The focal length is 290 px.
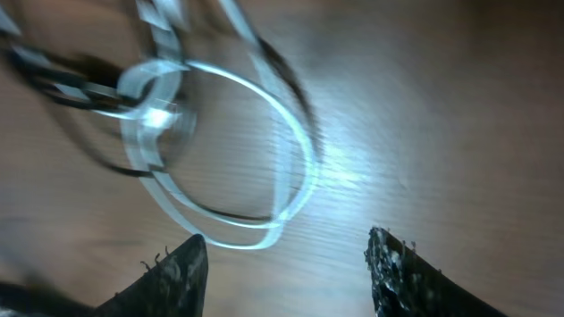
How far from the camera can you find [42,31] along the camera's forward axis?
155mm

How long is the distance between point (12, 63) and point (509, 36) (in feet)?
0.835

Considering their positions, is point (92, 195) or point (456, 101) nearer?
point (456, 101)

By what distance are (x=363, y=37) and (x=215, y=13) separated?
6.3cm

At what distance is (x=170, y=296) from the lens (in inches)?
2.64

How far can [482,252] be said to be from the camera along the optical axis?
0.158 meters

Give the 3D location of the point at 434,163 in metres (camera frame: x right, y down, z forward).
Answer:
(0.072, 0.003, 0.136)

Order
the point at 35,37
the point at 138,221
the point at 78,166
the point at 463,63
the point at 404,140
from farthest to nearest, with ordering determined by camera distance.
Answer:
the point at 138,221, the point at 78,166, the point at 35,37, the point at 404,140, the point at 463,63

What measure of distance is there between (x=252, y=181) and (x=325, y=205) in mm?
46

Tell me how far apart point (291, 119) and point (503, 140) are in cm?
9.2

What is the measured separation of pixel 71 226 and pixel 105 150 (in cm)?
13.3

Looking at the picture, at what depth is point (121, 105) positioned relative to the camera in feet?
0.555

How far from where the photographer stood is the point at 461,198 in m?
0.143

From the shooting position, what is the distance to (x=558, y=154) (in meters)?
0.119

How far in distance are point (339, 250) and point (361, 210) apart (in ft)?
0.132

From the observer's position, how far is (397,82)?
0.394 ft

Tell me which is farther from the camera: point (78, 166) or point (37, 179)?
point (37, 179)

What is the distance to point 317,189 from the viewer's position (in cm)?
16.5

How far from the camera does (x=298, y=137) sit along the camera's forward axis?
0.149 m

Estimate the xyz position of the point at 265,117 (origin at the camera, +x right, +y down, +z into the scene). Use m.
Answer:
(-0.008, -0.021, 0.147)

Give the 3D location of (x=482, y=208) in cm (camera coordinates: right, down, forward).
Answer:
(9.9, 2.5, 14.3)

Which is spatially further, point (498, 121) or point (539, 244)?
point (539, 244)

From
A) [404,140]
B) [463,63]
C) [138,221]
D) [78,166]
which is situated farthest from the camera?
[138,221]
